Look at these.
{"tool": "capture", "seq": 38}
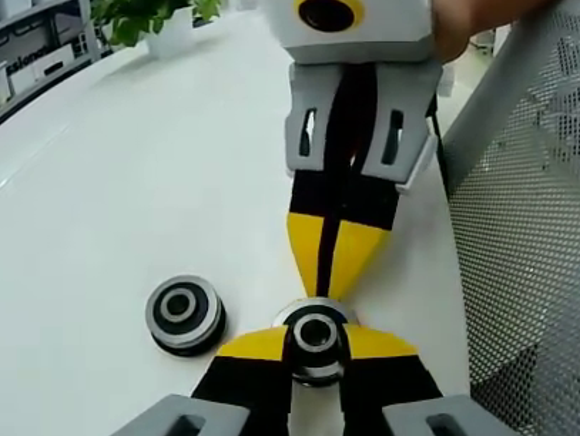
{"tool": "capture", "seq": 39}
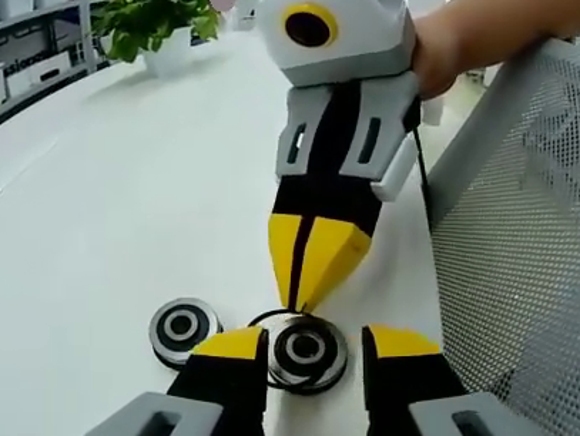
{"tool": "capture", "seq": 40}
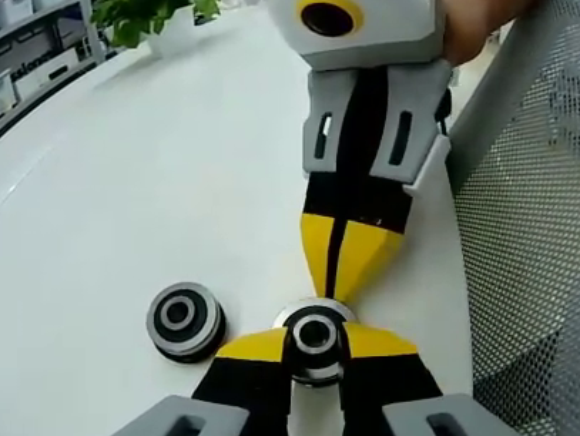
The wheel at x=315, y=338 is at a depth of thirteen centimetres.
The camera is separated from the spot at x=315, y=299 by fourteen centimetres.
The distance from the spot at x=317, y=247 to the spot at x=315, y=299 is three centimetres.
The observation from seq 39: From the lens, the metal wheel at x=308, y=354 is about fourteen centimetres away.
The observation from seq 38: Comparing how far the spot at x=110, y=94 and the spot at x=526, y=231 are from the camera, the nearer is the spot at x=526, y=231.
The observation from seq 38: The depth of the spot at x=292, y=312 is fourteen centimetres.
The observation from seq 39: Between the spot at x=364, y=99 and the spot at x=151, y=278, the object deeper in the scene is the spot at x=151, y=278.
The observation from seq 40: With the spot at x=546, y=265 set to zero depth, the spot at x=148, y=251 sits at eight centimetres.
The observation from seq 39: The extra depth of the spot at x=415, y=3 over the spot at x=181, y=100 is three hundred thirty-eight centimetres.
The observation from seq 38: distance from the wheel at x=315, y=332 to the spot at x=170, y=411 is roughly eight centimetres
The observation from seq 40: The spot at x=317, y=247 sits fifteen centimetres from the camera.
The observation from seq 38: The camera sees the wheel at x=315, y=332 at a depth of thirteen centimetres.
